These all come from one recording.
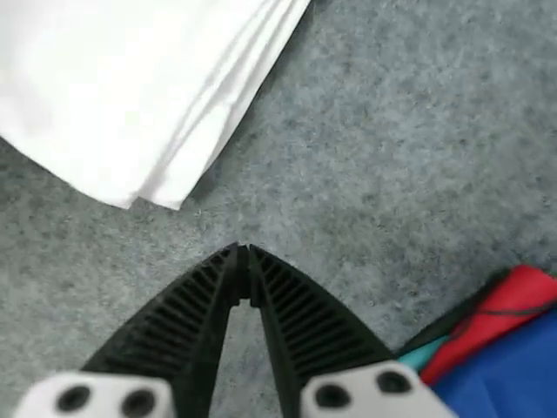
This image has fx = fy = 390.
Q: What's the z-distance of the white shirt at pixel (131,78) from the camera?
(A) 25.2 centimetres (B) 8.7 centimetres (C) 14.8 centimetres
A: C
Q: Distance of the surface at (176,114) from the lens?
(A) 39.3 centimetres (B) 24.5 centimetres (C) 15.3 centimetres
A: C
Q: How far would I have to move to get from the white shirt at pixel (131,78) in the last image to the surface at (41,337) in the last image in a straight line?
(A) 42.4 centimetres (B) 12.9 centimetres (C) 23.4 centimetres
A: B
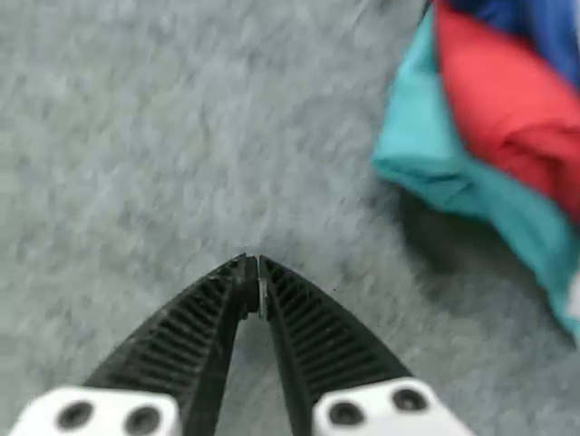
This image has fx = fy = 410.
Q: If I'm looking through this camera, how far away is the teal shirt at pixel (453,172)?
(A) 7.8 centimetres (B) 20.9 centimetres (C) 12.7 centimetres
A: C
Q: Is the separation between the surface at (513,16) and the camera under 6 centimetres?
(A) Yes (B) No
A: B
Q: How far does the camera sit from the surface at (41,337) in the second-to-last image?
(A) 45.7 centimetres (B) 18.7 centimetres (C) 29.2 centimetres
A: B
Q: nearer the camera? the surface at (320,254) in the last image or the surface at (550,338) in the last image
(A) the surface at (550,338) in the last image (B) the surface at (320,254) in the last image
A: B
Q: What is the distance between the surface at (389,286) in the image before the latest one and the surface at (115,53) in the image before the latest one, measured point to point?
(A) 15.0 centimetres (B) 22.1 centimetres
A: A
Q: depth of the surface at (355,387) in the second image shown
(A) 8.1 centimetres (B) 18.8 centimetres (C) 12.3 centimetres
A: A
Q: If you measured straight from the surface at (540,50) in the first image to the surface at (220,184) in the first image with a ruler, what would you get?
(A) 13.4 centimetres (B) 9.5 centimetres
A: A
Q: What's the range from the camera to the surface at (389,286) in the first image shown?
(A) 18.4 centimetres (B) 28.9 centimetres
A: A
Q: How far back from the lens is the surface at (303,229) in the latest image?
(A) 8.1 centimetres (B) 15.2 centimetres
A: B
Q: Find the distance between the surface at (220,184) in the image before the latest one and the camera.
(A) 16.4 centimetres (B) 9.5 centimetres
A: A
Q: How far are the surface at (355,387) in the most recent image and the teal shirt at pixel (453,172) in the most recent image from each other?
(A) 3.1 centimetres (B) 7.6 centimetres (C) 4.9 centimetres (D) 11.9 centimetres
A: B
